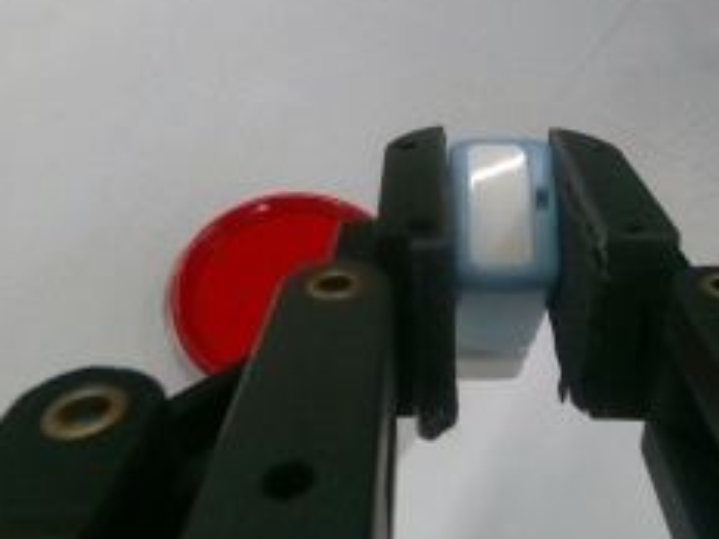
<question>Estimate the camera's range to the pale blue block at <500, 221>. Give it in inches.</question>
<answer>about 4.0 inches</answer>
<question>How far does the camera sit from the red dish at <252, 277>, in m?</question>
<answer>about 0.224 meters</answer>
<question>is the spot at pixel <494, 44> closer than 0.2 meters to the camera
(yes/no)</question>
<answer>no</answer>
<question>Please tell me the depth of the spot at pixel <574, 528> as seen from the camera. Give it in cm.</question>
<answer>about 19.2 centimeters</answer>
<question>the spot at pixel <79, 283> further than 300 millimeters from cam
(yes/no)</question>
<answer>no</answer>
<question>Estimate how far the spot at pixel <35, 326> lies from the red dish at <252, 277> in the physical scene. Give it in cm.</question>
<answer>about 7.0 centimeters</answer>
